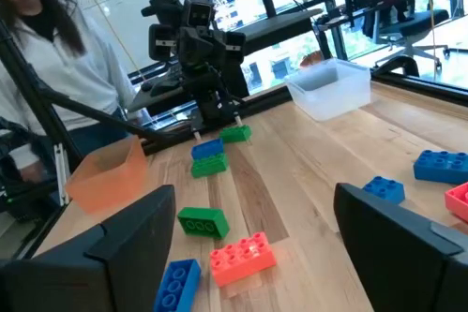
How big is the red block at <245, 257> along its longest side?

About 6.5 cm, I think.

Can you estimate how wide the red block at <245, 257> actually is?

I'd estimate 3.4 cm.

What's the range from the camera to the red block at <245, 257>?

Approximately 31.1 cm.

